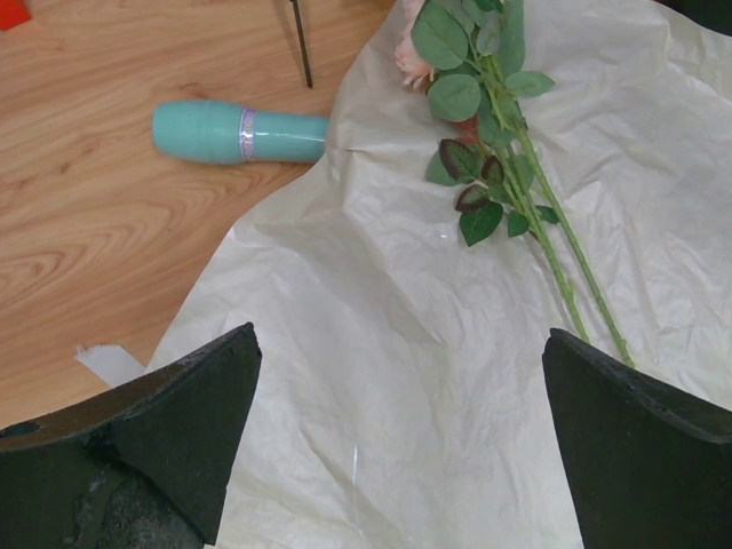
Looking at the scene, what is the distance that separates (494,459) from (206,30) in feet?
1.30

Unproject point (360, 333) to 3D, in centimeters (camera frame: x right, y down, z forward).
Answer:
(-0.3, 3.8, 32.2)

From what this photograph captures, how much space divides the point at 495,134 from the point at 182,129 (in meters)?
0.21

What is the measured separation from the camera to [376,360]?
1.068ft

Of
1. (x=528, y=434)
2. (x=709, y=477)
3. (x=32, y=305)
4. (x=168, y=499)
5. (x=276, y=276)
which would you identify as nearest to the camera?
(x=709, y=477)

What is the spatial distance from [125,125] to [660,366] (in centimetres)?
44.1

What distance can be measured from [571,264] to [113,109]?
1.210 feet

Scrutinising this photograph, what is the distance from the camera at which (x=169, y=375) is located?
0.10 m

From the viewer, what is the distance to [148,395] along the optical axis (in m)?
0.09

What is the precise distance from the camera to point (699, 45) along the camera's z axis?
354 mm

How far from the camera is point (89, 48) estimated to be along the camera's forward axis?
0.41 meters

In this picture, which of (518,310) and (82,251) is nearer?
(518,310)

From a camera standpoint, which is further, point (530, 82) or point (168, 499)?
point (530, 82)

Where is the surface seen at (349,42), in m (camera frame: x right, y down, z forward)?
(-0.013, -0.185, 0.397)

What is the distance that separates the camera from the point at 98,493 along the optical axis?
0.07 meters

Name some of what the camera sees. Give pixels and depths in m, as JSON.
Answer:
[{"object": "teal tube", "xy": [237, 130], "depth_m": 0.348}, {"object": "flowers", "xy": [450, 96], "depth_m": 0.324}]

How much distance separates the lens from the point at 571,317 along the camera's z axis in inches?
13.74

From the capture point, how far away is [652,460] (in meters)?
0.08
